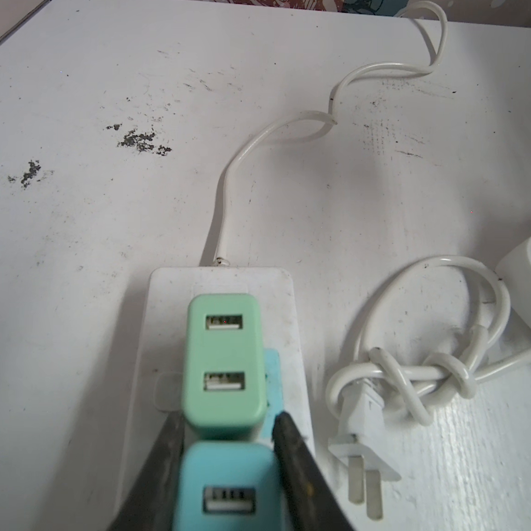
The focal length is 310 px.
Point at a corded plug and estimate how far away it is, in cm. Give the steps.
Pixel: (356, 445)
Endpoints: (335, 457), (386, 445)
Span in pixels = √((386 - 335)² + (457 - 445)²) = 52 px
Physical span ≈ 2.1 cm
Depth = focal length × physical span / span in pixels = 310 × 2.1 / 52 = 12.5 cm
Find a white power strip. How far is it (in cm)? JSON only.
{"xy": [176, 284], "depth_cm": 16.5}
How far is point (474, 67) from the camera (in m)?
0.334
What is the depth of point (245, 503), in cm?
7.3
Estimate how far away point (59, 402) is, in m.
0.161
